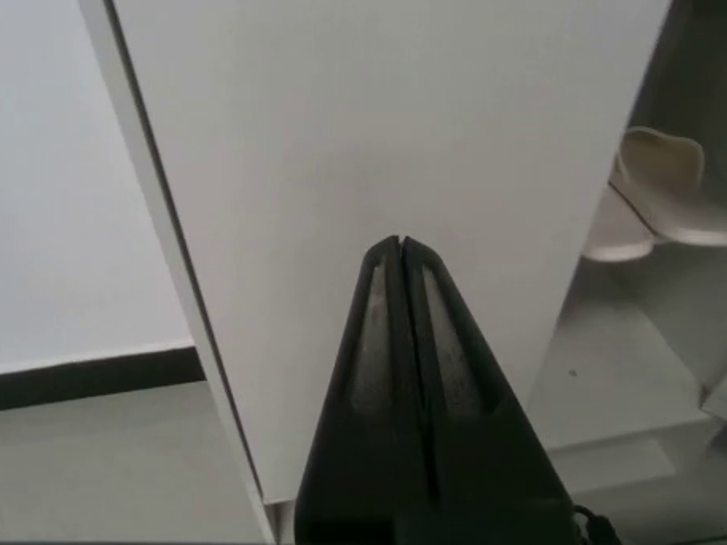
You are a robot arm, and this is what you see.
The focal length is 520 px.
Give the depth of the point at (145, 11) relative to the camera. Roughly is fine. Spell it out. Nineteen centimetres.
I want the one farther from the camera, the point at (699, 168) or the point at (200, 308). The point at (699, 168).
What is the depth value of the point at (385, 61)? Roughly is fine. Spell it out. Twenty-two centimetres.
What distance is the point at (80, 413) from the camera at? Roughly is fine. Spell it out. Seventy-one centimetres.
